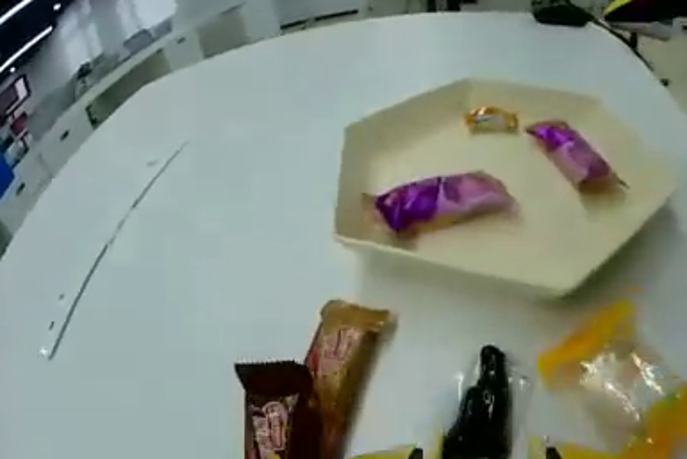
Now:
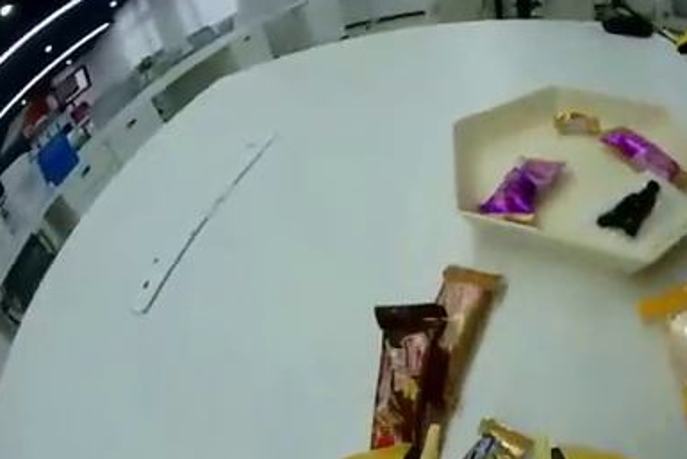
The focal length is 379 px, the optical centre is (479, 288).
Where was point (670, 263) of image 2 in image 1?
[599, 284]
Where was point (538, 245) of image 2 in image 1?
[435, 272]
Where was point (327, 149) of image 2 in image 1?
[224, 162]
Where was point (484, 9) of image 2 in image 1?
[412, 3]
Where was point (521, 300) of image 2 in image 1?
[414, 340]
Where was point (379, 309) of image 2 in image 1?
[239, 366]
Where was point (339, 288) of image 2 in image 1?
[219, 329]
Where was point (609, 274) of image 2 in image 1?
[524, 300]
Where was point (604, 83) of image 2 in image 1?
[528, 74]
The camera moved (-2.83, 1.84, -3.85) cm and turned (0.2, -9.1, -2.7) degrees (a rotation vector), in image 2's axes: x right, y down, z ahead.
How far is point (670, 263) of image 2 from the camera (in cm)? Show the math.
Match in image 1: (599, 284)
Lens distortion: too large to triangulate
Estimated depth ≈ 22.2 cm
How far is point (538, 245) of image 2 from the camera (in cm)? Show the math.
Match in image 1: (435, 272)
Lens distortion: small
With the camera's turn undone = (435, 272) rotated by (-0.2, 9.1, 2.7) degrees = (496, 273)
Parallax in x = 496 - 538 = -42 px
Pixels from centre = 496 - 479 = 17 px
Depth = (focal length × move right - pixels from centre × move ahead) / parallax = (379 × (-2.83) - 17 × (-3.85)) / (-42) = (-1072.57 - (-65.45)) / (-42) = -1007.12 / (-42) = 24.0 cm
